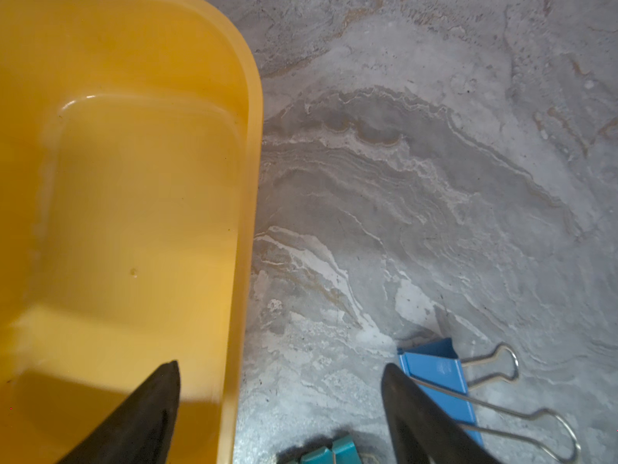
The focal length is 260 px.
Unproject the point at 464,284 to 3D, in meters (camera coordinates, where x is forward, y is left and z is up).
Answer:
(0.174, -0.095, -0.030)

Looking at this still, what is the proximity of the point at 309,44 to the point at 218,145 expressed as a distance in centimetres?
8.9

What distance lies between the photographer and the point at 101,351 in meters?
0.152

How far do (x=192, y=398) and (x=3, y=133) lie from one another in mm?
175

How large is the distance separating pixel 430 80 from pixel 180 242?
7.52 inches

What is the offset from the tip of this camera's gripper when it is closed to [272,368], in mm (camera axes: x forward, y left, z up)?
(67, 14, -31)

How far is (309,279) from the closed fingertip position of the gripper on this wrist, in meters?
0.075

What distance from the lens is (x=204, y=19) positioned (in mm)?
97

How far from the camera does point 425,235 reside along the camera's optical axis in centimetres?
17.3

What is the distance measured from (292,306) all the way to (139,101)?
0.157 metres

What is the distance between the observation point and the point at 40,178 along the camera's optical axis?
14.2cm

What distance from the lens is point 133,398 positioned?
2.85 inches

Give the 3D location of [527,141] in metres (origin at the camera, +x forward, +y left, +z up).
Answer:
(0.181, -0.137, 0.054)

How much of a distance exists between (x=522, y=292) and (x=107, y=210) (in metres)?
0.266

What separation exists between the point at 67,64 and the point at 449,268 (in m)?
0.250

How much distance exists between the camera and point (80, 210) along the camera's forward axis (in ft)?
0.494

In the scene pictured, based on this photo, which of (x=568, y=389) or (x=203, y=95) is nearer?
(x=203, y=95)

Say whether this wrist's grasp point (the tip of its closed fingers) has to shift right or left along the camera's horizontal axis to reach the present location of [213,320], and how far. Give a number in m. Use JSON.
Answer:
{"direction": "left", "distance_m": 0.051}

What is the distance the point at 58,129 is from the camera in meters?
0.146

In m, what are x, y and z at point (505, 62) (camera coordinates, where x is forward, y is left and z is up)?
(0.182, -0.125, 0.102)

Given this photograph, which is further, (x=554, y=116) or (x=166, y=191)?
(x=554, y=116)

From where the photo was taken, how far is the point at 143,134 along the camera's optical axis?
0.513 feet

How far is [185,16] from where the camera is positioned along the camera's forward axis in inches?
3.93

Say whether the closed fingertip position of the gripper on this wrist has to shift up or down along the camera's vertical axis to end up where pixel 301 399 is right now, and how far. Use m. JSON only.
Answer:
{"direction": "down", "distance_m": 0.048}
